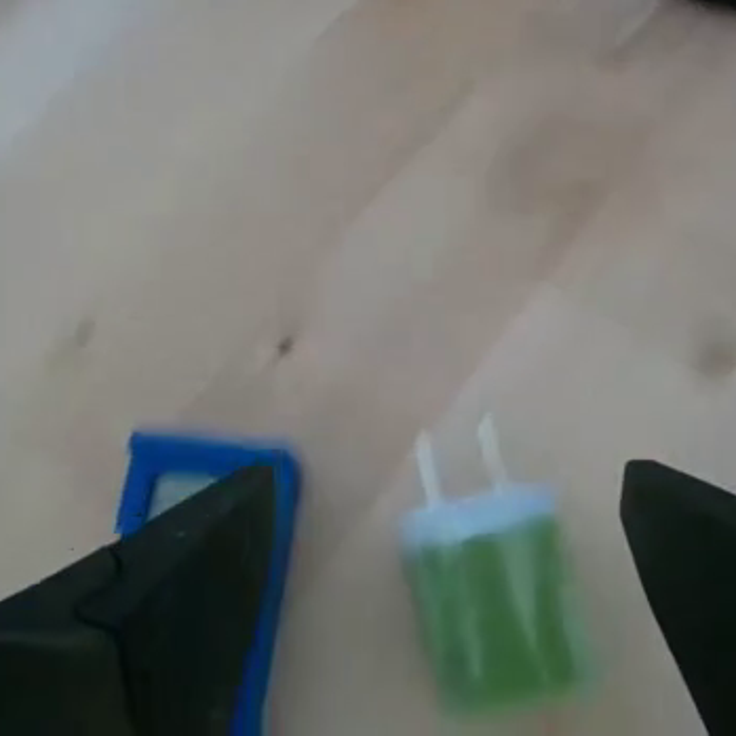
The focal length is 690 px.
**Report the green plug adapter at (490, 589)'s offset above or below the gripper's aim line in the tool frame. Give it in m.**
down by 0.023 m

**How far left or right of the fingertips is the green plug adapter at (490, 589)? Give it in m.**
right by 0.009 m

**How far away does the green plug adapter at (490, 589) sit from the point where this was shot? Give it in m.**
0.120 m

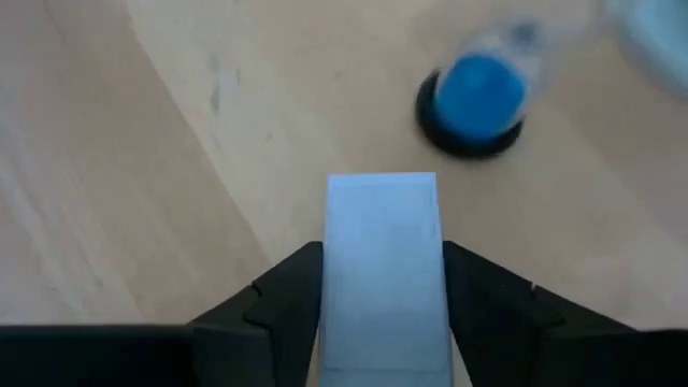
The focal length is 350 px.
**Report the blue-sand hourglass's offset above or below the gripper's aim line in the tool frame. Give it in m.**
up by 0.044 m

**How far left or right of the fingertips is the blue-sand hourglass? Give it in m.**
right by 0.035 m

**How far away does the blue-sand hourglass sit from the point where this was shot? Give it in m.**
0.128 m

